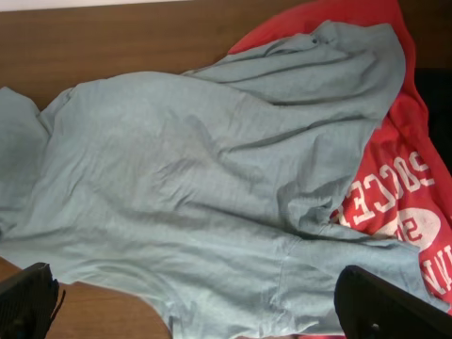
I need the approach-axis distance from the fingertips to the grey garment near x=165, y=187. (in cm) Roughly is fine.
32 centimeters from the fingertips.
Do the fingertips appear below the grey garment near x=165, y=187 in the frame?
Yes.
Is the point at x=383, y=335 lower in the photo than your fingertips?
Yes.
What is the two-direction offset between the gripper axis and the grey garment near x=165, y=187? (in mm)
You'd move 45 millimeters left and 136 millimeters down.
